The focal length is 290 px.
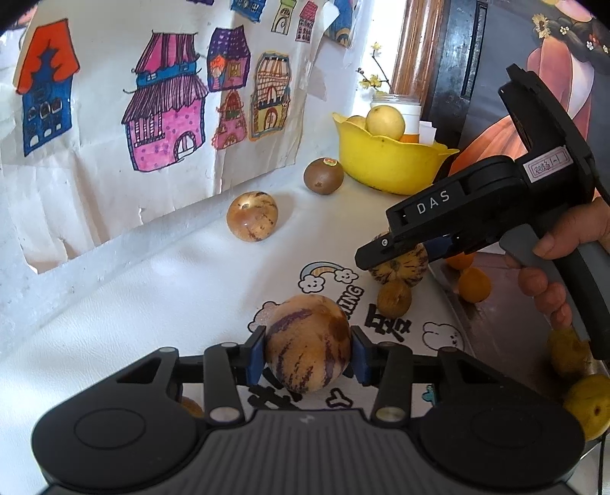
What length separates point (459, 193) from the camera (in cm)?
12.6

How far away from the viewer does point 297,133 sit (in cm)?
36.9

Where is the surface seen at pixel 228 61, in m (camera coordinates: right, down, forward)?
(-0.069, -0.177, 0.193)

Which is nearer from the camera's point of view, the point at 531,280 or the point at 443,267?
the point at 531,280

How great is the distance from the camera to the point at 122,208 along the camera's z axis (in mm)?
168

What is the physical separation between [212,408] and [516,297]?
1.088 ft

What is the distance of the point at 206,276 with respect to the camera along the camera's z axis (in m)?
0.216

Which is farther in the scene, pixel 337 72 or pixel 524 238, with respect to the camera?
pixel 337 72

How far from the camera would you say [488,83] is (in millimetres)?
518

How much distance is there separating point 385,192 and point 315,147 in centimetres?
13.7

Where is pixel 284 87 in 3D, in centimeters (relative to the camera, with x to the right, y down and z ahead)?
(-2.7, -21.1, 28.9)

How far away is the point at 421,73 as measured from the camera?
42.4 centimetres

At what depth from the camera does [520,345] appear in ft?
0.660

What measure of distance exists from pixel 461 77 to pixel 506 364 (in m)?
0.722

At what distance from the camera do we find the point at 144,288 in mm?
190

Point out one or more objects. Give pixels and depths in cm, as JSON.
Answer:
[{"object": "small brown fruit", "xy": [395, 299], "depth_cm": 20.6}, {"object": "tabletop", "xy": [160, 305], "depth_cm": 18.1}, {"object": "striped melon", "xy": [308, 343], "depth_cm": 12.5}]

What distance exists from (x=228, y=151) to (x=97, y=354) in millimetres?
210

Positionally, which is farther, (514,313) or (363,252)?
(514,313)
